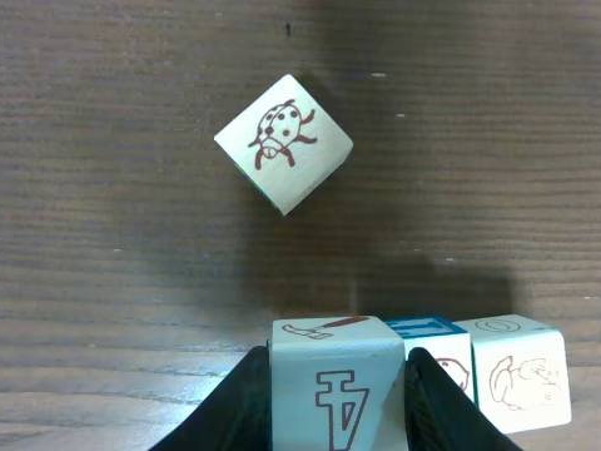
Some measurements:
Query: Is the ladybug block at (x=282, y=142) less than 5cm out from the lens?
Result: Nope
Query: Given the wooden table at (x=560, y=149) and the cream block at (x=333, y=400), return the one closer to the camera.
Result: The cream block is in front.
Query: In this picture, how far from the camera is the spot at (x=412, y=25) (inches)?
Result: Estimated at 6in.
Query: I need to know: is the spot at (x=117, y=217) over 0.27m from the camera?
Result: Nope
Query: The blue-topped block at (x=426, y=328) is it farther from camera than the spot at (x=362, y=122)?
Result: Nope
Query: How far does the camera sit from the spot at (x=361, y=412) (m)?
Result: Looks like 0.09m.
